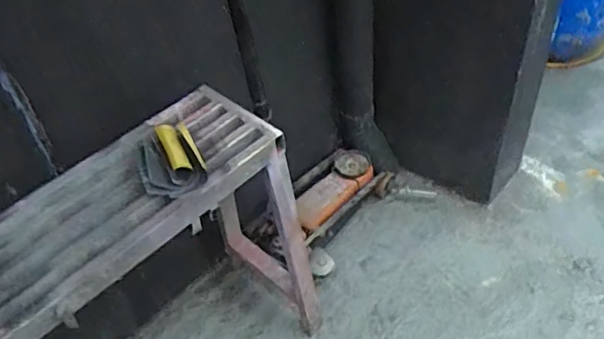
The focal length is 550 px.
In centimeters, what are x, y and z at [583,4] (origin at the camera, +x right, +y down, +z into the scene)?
(107.1, -62.6, 210.5)

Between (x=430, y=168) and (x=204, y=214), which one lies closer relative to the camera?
(x=204, y=214)

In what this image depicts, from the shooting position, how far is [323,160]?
1.94 meters

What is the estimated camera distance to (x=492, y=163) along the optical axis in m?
1.74

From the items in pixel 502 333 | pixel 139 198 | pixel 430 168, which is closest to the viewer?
pixel 139 198

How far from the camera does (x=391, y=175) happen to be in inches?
73.54

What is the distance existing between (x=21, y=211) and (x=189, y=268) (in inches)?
26.92

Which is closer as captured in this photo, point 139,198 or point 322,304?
point 139,198

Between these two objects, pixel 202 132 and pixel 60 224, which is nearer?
pixel 60 224

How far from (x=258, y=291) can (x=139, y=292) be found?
362 mm

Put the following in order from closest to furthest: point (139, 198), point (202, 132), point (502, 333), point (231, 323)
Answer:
point (139, 198), point (202, 132), point (502, 333), point (231, 323)

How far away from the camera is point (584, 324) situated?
1502mm

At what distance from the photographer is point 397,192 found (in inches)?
74.52

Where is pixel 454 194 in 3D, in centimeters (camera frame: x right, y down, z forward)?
(51.4, 8.5, 186.3)

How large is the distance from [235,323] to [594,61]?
1.80m

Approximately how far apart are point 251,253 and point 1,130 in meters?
0.75

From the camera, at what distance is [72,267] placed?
37.01 inches

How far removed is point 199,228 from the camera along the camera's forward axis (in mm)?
1061

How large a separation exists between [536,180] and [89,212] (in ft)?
4.92

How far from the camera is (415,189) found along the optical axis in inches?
74.71

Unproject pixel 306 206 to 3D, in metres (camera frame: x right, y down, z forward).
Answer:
(0.015, 0.114, 1.730)

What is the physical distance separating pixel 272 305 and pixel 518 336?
0.69 metres

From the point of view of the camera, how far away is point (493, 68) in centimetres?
156.0
